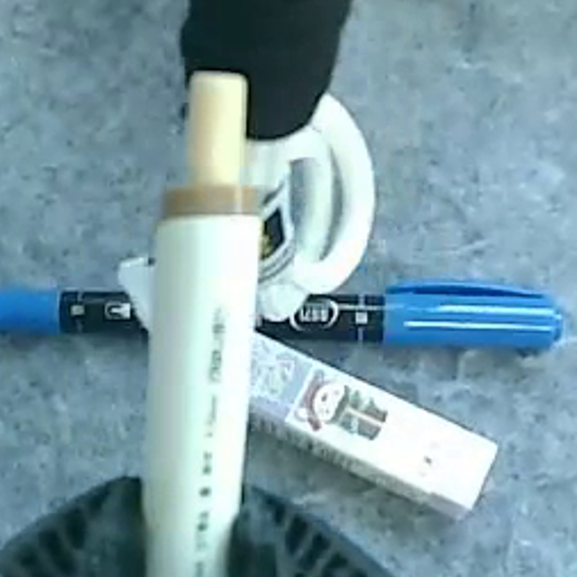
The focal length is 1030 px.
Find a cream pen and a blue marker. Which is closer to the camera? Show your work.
Cream pen: pixel (204, 338), depth ≈ 11.4 cm
Blue marker: pixel (429, 315), depth ≈ 23.8 cm
Compare the depths: 11.4 < 23.8
Closer to the camera: cream pen
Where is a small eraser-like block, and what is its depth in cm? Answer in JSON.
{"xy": [382, 427], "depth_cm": 22.4}
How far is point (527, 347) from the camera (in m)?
0.238
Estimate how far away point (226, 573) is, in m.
0.119
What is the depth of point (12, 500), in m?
0.237
